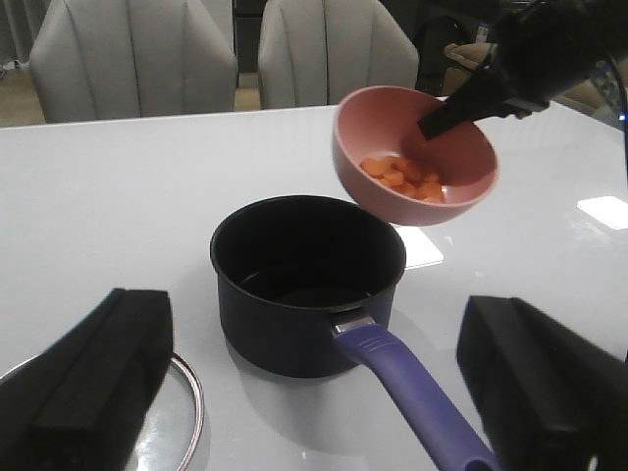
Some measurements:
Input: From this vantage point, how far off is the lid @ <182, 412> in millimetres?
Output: approx. 373 millimeters
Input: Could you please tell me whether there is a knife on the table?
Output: No, no knife is visible.
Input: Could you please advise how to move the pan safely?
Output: Grip its long handle firmly and keep it level.
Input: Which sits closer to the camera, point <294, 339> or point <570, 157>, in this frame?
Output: point <294, 339>
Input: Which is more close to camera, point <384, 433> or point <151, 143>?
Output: point <384, 433>
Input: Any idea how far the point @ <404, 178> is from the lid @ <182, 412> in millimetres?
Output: approx. 257 millimeters
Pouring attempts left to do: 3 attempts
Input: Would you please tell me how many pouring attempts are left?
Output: 3 attempts
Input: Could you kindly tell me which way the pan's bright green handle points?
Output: The handle is purple, and points towards the bottom right.
